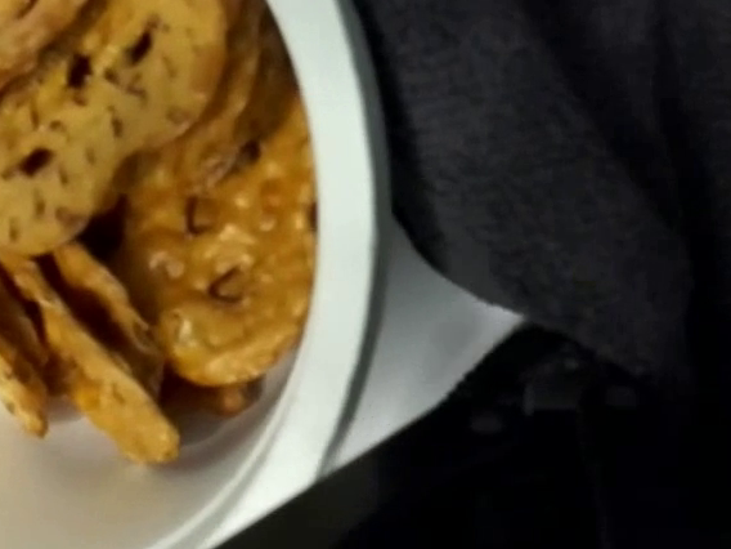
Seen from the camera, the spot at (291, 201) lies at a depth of 16.9 cm.
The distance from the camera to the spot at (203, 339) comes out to 16.9 cm.
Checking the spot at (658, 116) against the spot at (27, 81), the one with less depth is the spot at (658, 116).
